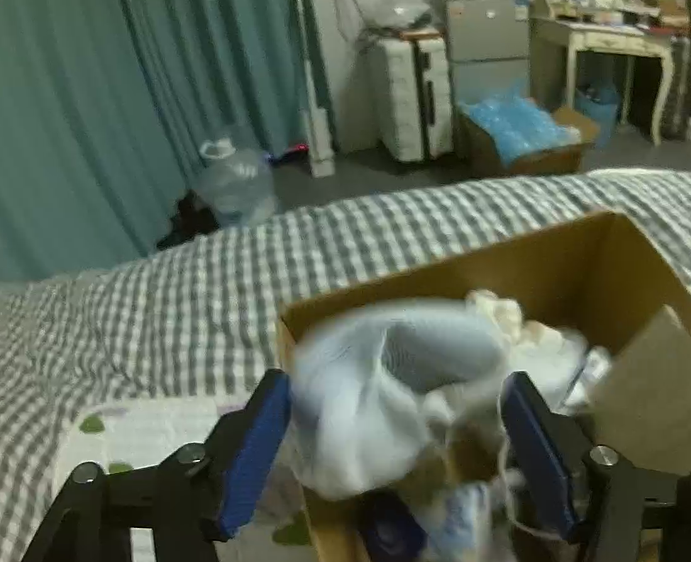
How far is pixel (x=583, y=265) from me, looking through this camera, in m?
0.229 metres
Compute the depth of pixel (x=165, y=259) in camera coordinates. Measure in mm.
432 millimetres
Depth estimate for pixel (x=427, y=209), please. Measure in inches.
14.8 inches
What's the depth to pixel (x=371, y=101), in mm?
1859 millimetres
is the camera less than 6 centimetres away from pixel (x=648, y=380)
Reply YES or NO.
NO
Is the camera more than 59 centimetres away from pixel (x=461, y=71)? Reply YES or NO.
YES
